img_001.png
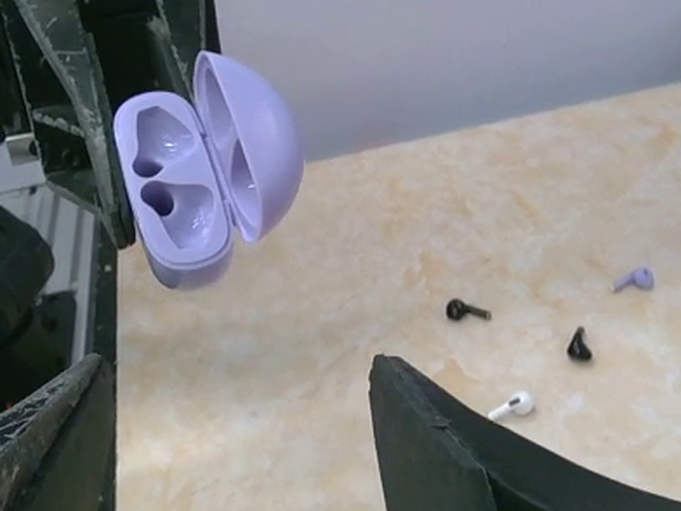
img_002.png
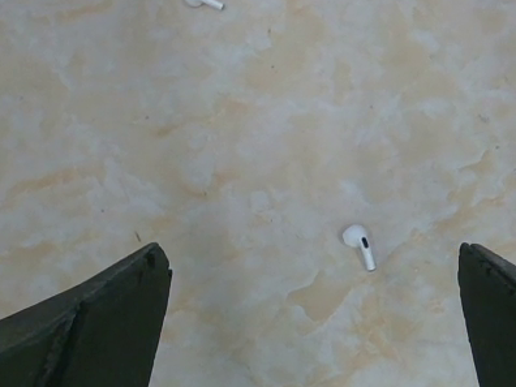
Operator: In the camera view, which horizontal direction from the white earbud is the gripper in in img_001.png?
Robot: left
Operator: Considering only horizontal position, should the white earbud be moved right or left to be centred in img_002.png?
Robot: left
